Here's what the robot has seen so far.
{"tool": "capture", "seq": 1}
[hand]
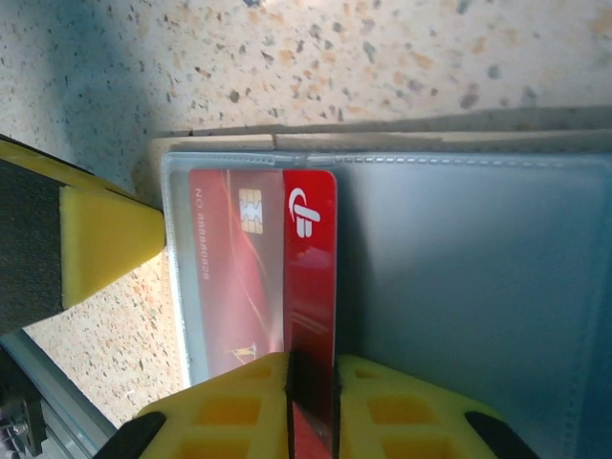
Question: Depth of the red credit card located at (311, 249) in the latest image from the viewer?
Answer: The camera is 8.3 centimetres from the red credit card located at (311, 249) in the latest image.

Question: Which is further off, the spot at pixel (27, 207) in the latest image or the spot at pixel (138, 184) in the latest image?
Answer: The spot at pixel (138, 184) in the latest image, by depth.

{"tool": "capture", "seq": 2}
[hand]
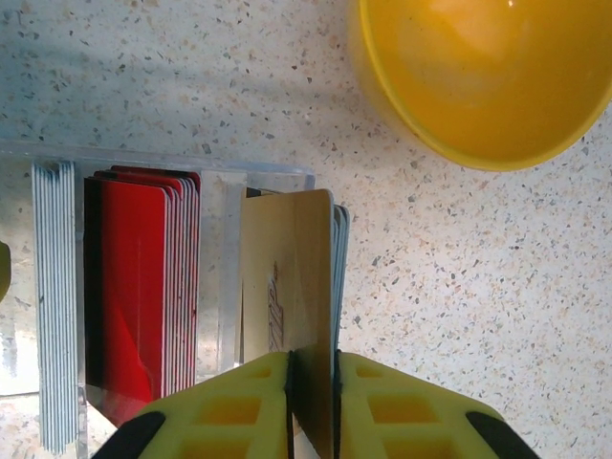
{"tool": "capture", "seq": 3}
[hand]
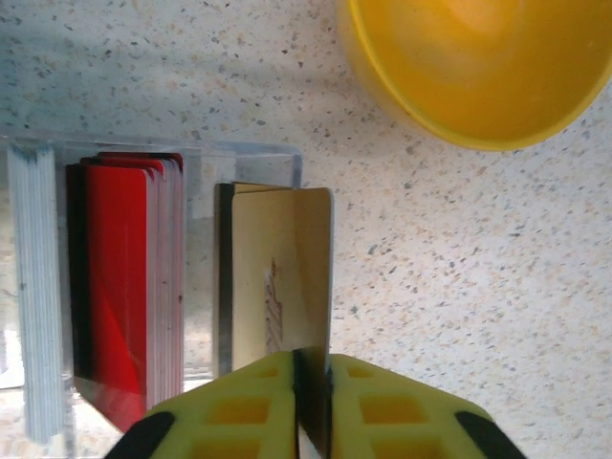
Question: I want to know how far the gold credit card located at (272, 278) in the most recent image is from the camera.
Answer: Approximately 10.3 centimetres.

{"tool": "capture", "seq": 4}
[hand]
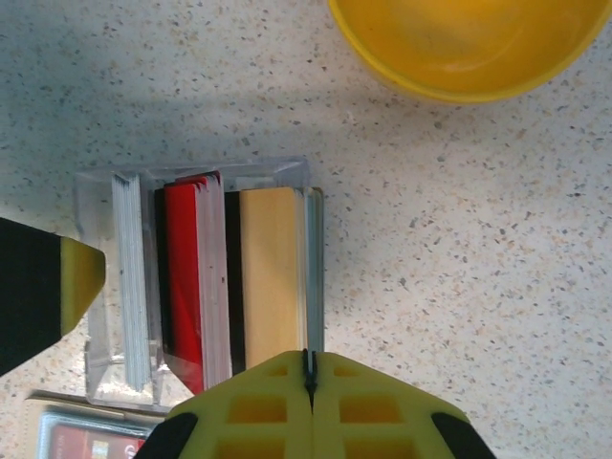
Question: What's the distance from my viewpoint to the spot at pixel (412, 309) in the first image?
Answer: Roughly 8.2 centimetres.

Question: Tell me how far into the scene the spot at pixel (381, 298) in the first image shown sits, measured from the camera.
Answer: Its depth is about 8.6 centimetres.

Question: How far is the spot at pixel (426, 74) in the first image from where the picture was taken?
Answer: The camera is 7.3 centimetres from the spot at pixel (426, 74) in the first image.

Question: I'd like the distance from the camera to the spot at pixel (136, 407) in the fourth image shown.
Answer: About 20.9 centimetres from the camera.

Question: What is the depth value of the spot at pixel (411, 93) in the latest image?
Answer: That's 13.9 centimetres.

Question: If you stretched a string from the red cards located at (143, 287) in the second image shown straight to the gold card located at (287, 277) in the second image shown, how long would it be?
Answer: About 4.5 centimetres, straight-line.

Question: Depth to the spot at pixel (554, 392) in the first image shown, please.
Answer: 7.0 centimetres from the camera.

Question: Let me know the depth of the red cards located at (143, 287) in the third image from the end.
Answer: Roughly 10.9 centimetres.

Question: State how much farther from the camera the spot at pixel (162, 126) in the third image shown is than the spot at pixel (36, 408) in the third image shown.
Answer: About 4.8 centimetres further away.

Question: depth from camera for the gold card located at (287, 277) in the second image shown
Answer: Approximately 9.6 centimetres.

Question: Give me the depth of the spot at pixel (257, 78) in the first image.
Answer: 9.8 centimetres or so.

